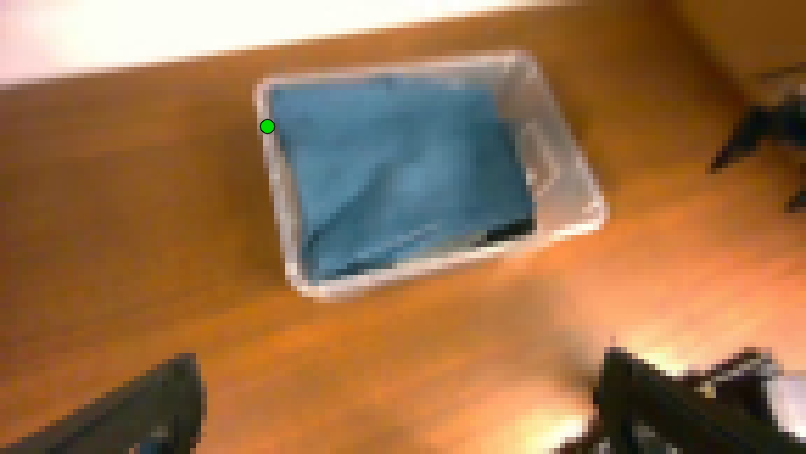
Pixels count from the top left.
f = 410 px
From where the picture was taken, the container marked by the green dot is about 477 mm away.
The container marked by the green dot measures 385 mm across.
